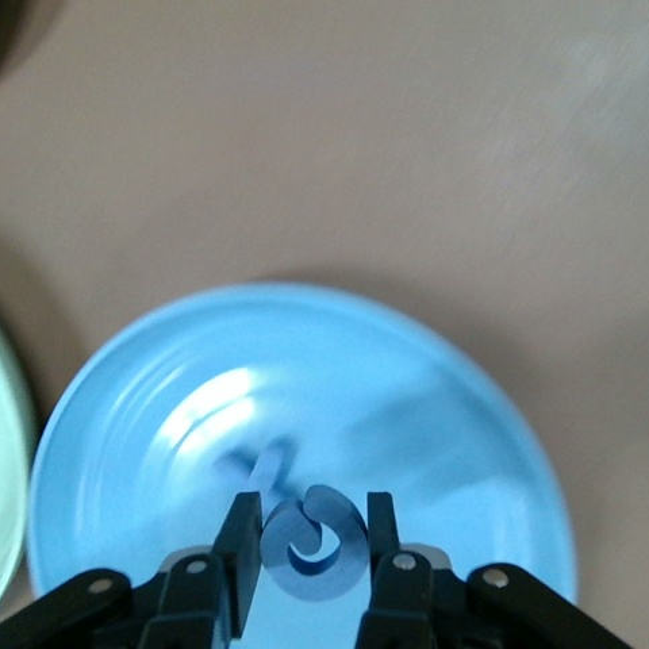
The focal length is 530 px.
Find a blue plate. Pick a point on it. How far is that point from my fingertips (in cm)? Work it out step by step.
Where the fingertips would meet: at (313, 517), depth: about 16.4 cm
Blue plate: at (229, 372), depth: about 20.4 cm
Ahead = object depth - fingertip depth = 20.4 - 16.4 = 4.0 cm
Right of the fingertips: about -3.6 cm
Down from the fingertips: about -4.2 cm
Straight-line distance = sqrt(ahead^2 + right^2 + down^2) = sqrt(4.0^2 + (-3.6)^2 + (-4.2)^2) = 6.8 cm
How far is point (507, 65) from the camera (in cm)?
18.3
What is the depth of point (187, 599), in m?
0.101
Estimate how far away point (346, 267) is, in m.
0.201
